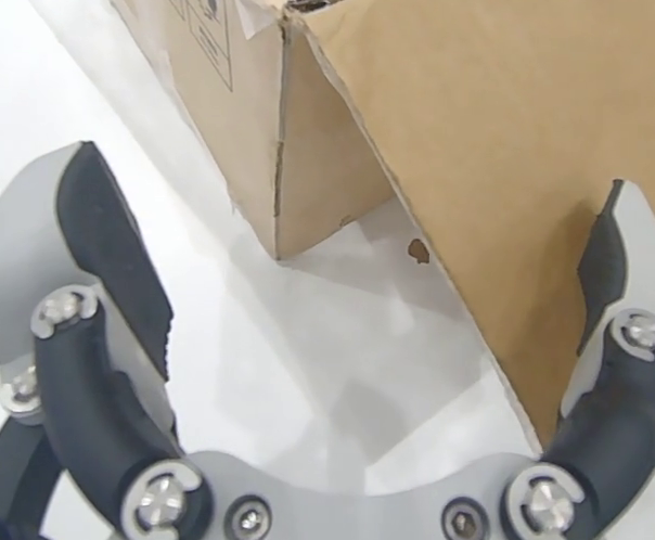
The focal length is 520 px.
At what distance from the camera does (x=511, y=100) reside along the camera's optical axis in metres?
0.133

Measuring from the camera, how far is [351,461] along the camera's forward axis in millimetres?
239

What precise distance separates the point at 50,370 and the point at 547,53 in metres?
0.139

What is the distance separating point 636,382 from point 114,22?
33.5cm

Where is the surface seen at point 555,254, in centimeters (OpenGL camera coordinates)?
(5.6, 0.3, -12.6)

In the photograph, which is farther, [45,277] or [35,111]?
[35,111]

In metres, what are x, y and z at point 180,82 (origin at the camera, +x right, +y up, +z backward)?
(-0.073, 0.091, -0.247)

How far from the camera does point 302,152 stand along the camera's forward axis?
0.180 meters

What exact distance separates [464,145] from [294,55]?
0.052 meters

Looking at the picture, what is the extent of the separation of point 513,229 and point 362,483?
151 mm

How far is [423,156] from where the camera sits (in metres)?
0.126

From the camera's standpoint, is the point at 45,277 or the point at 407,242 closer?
the point at 45,277

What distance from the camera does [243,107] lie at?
179 millimetres

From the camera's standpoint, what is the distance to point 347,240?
272 millimetres

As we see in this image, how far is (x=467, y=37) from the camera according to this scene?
130mm

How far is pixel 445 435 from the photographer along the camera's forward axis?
0.246 meters

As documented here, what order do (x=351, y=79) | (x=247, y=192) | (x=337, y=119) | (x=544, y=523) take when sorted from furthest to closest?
(x=247, y=192) → (x=337, y=119) → (x=351, y=79) → (x=544, y=523)

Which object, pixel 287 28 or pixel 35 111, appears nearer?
pixel 287 28

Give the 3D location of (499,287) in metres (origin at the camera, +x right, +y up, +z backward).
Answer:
(0.041, -0.004, -0.126)

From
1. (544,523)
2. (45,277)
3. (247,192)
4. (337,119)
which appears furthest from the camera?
(247,192)

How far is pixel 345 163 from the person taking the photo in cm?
20.7

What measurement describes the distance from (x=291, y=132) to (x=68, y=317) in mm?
100

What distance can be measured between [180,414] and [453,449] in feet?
0.393
